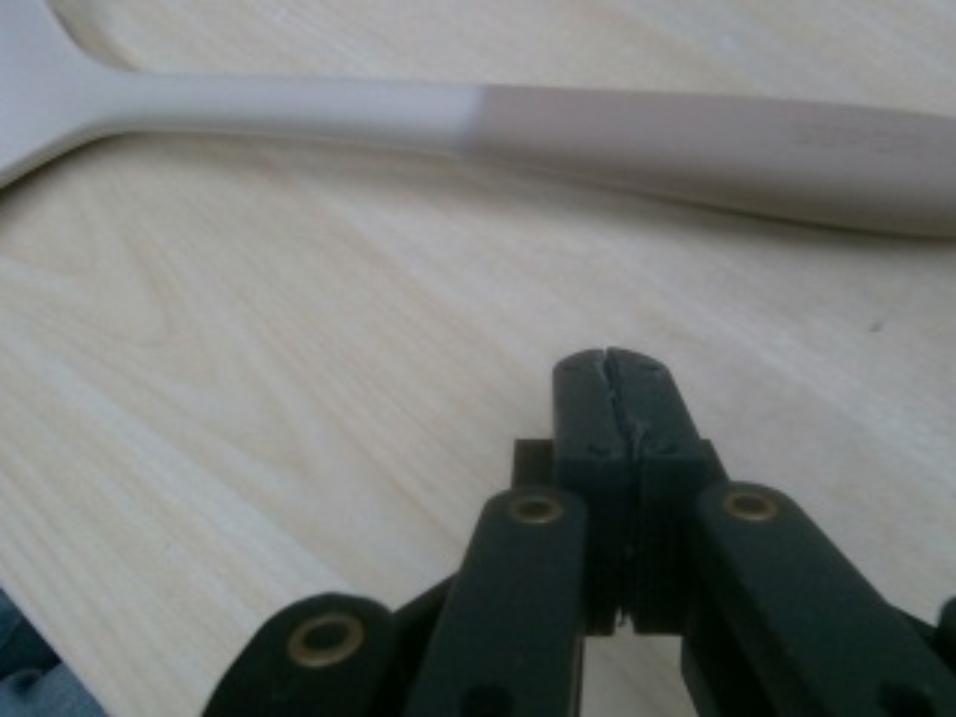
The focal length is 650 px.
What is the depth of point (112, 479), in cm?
15.3
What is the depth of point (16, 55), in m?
0.170
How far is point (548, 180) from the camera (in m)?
0.155
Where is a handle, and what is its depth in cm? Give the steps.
Pixel: (855, 168)
Edges: (772, 212), (786, 99)
Size in pixels = √((786 − 772)² + (212 − 99)²) = 114 px
True size ≈ 2.3 cm
Distance = focal length × true size ÷ size in pixels = 650 × 2.3 ÷ 114 = 13.1 cm
